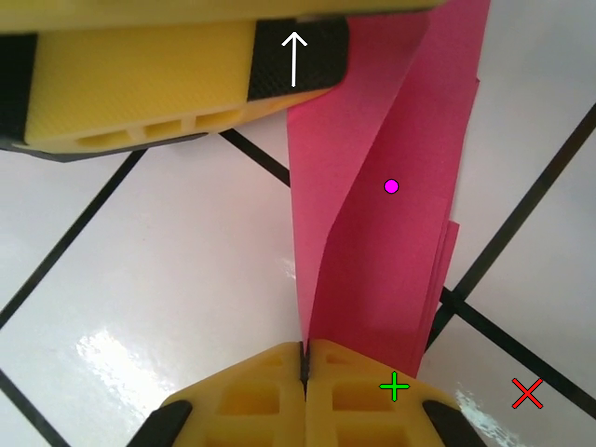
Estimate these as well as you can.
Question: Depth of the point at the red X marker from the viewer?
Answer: 90 mm

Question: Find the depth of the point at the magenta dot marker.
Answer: 100 mm

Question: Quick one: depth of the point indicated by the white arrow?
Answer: 77 mm

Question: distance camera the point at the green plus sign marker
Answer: 68 mm

